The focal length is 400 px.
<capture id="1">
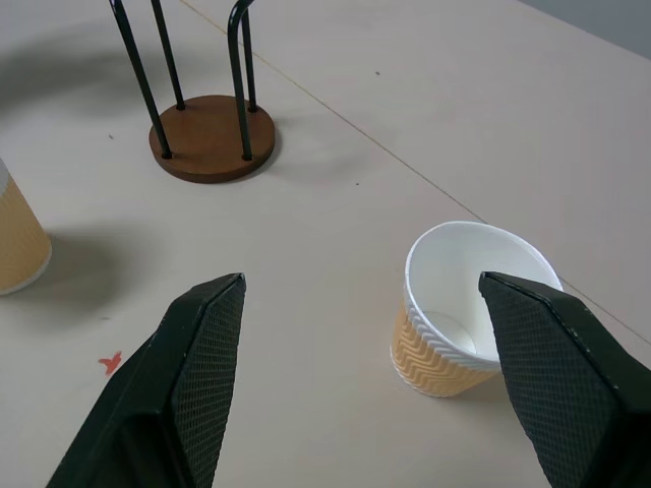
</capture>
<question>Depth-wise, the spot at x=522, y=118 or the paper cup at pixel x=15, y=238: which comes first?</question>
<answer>paper cup at pixel x=15, y=238</answer>
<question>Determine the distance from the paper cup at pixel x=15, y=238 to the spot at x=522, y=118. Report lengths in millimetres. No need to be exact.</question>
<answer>436</answer>
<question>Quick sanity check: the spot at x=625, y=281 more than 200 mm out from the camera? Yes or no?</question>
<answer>yes</answer>
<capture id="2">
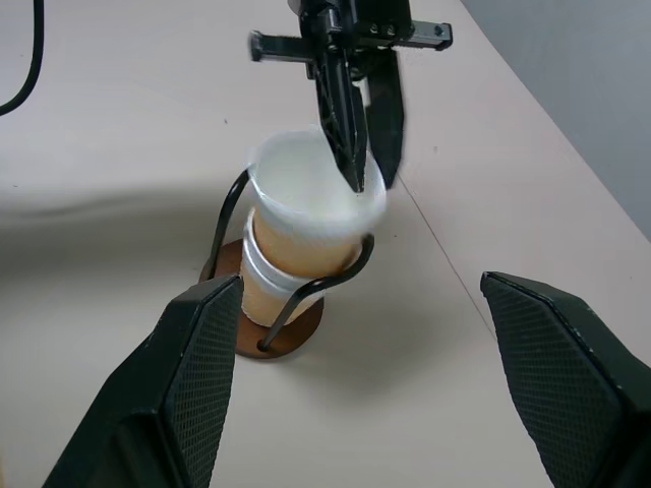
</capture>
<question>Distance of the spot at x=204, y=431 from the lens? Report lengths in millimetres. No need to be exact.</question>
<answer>72</answer>
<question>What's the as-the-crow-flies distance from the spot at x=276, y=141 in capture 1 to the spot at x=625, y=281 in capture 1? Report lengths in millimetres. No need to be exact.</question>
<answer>297</answer>
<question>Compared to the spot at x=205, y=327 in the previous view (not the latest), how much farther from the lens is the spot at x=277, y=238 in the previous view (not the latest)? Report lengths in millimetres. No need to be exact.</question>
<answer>215</answer>
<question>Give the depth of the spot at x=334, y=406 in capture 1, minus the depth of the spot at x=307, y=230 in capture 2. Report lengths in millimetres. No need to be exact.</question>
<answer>35</answer>
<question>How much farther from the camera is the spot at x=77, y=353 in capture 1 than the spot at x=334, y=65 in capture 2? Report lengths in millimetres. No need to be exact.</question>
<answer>35</answer>
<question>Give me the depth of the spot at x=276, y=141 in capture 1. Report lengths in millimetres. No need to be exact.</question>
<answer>351</answer>
